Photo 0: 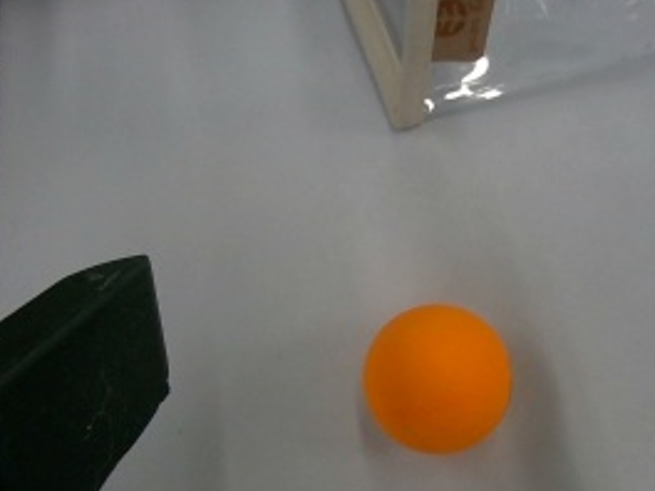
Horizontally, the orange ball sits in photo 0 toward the right.
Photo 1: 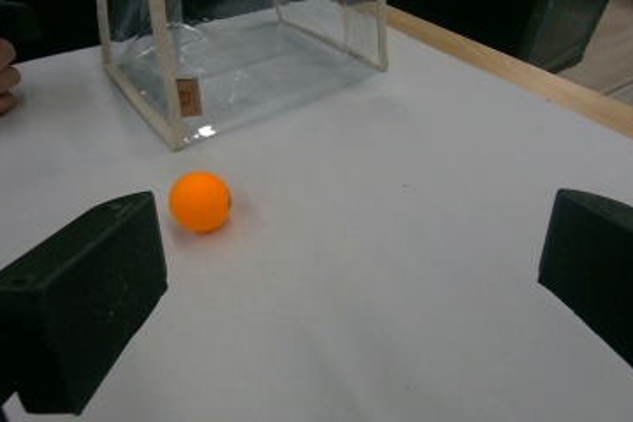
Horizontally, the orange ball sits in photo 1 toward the left.
